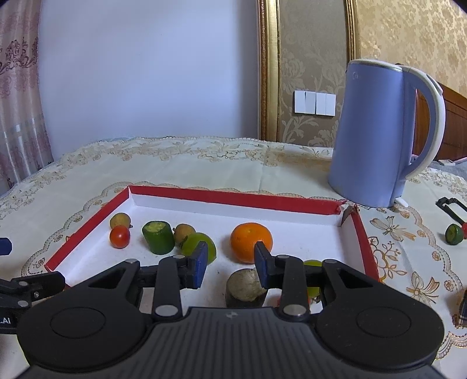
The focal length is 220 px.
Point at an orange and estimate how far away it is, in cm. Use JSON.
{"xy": [248, 240], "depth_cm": 20.6}
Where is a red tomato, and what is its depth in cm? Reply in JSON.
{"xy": [120, 237], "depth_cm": 22.8}
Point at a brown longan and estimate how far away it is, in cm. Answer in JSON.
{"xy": [120, 220], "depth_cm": 24.7}
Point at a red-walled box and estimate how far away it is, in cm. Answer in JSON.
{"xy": [233, 198], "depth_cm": 27.9}
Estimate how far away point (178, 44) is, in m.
0.736
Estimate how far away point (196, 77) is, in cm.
80.9
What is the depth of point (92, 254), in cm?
22.4
